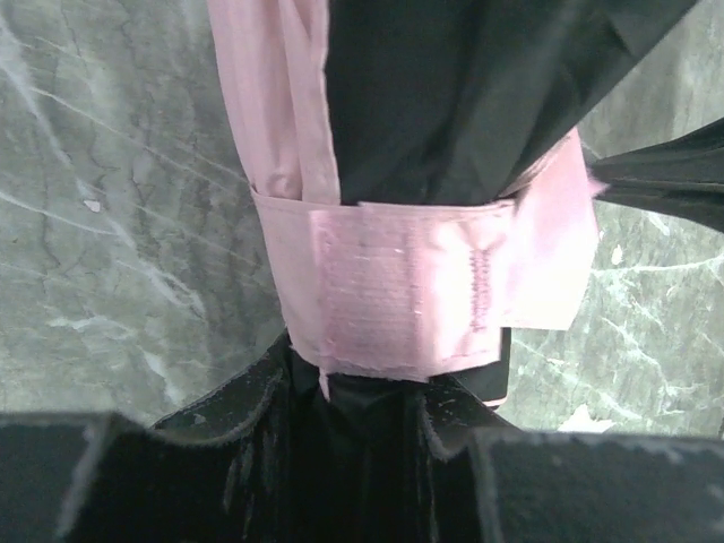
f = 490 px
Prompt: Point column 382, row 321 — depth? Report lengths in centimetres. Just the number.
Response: 8.3

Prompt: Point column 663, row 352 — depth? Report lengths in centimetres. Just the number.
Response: 23.8

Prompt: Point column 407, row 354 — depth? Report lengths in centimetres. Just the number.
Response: 8.6

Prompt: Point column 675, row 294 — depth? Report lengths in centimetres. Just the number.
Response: 23.0

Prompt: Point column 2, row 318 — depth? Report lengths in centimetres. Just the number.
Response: 12.0

